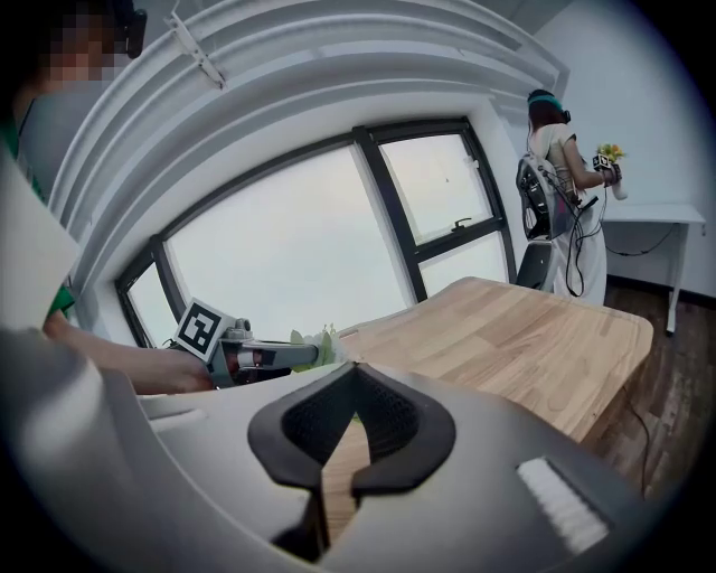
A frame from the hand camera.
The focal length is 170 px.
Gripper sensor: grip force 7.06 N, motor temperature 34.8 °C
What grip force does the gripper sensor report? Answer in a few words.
7.06 N
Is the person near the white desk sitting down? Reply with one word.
No
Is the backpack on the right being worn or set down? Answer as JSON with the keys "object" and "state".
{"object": "backpack", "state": "worn"}
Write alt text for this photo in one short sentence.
A fisheye view over a gripper shows two people in a bright room with a wooden table and a large window.
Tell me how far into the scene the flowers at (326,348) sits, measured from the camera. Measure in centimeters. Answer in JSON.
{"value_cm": 23.2}
